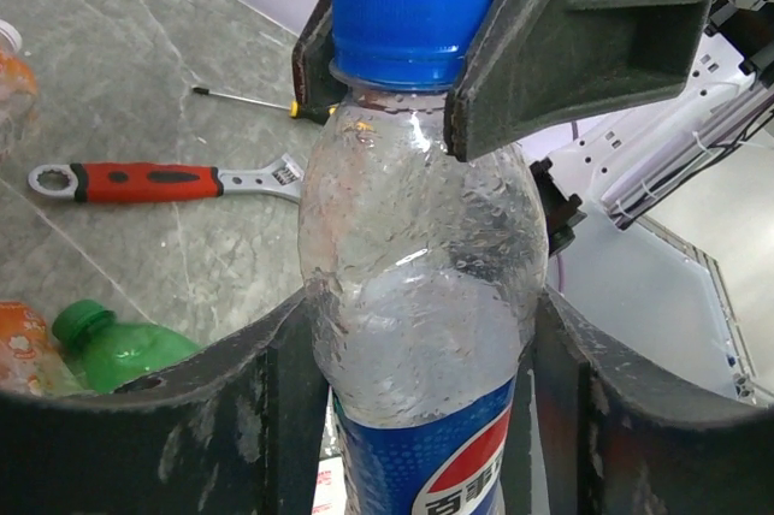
**Is the green bottle seen at (117, 349) positioned to the left of the end effector? Write 1 for yes and 0 for no.**
1

**From the camera's perspective, does the hand sit right or left of the red-handled wrench seen at (107, 183)?**
right

**With the green bottle seen at (117, 349) as the reference, is the red-handled wrench seen at (107, 183) down or up on screen?**
up

